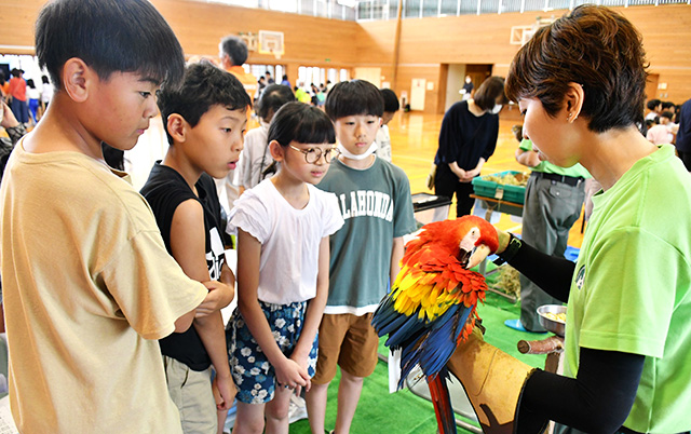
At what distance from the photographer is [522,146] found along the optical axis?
3211 mm

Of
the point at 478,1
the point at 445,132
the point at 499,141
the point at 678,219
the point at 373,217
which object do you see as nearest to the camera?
the point at 678,219

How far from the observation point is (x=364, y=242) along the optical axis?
184 centimetres

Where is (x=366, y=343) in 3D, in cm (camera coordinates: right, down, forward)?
(9, 53, 187)

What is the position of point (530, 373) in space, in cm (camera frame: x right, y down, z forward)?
(38, 32, 92)

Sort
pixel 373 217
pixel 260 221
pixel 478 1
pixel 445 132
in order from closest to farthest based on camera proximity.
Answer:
1. pixel 260 221
2. pixel 373 217
3. pixel 445 132
4. pixel 478 1

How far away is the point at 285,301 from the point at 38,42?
3.44 ft

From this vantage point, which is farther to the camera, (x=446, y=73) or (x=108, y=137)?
(x=446, y=73)

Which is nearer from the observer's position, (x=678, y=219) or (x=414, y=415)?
(x=678, y=219)

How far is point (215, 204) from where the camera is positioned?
160cm

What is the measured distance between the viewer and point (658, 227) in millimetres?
752

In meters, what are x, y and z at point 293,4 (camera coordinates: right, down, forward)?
(-2.37, -9.59, 20.25)

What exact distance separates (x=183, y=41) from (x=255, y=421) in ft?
56.5

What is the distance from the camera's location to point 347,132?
74.5 inches

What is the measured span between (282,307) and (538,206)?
2257 mm

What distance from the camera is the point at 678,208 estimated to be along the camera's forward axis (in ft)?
2.52

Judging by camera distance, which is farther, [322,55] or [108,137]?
[322,55]

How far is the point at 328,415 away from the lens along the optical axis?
2287mm

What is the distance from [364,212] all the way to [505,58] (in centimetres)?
1841

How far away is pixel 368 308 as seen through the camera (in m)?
1.84

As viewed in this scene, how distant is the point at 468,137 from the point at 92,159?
147 inches

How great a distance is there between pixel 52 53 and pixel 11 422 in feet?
3.62

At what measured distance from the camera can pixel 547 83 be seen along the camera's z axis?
2.87ft
